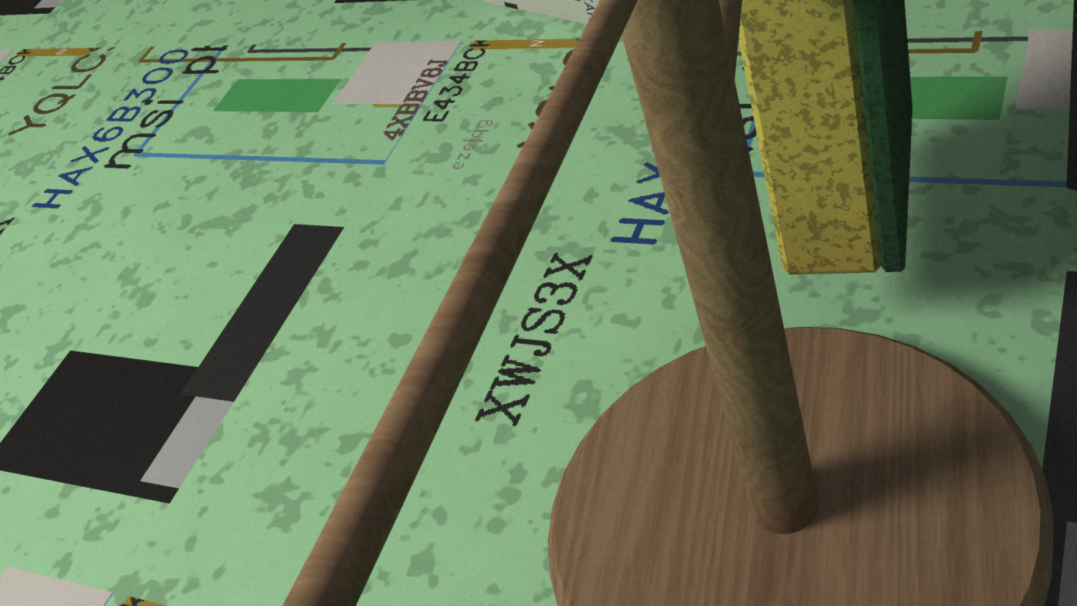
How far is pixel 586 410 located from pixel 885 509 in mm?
100

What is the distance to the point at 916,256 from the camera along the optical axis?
0.374m

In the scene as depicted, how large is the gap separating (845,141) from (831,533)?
0.098 m

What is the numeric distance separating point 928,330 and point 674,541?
0.342 feet

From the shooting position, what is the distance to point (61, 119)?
1.922 feet

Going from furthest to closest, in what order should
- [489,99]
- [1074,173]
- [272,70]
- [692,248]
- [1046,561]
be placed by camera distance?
[272,70], [489,99], [1074,173], [1046,561], [692,248]

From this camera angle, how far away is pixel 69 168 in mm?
552

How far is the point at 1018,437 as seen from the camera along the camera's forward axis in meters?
0.304

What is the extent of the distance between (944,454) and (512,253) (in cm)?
21.4

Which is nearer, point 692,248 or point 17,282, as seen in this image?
point 692,248

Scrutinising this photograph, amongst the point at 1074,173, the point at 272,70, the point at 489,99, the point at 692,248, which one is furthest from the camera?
the point at 272,70

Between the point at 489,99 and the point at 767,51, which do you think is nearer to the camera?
the point at 767,51

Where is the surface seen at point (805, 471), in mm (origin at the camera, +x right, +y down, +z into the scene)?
(64, 41, 290)

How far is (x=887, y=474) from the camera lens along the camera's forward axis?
1.008 feet

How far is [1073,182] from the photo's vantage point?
0.372m

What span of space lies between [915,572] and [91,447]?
0.913 feet

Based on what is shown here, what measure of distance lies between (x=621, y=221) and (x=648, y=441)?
0.362 ft

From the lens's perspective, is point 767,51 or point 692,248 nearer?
point 692,248

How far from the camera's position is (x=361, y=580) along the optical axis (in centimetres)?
9.3

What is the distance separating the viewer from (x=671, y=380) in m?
0.348

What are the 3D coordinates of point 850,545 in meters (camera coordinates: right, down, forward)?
(0.077, 0.060, 0.296)

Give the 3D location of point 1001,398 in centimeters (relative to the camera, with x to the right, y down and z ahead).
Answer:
(12.7, 2.6, 33.0)

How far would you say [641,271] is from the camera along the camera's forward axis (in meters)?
0.403
